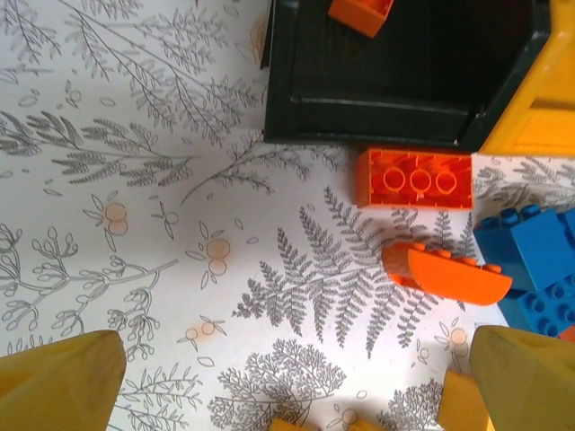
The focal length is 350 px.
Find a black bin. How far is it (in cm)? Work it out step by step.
Pixel: (377, 108)
Endpoints: (269, 76), (524, 76)
Apparent size = 524 - 269 = 255 px
Real size ≈ 11.9 cm
Distance = focal length × real size / apparent size = 350 × 11.9 / 255 = 16.3 cm
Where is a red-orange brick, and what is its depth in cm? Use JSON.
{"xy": [359, 13], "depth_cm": 19.9}
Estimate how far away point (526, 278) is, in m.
0.20
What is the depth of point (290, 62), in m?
0.15
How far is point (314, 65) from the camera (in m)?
0.21
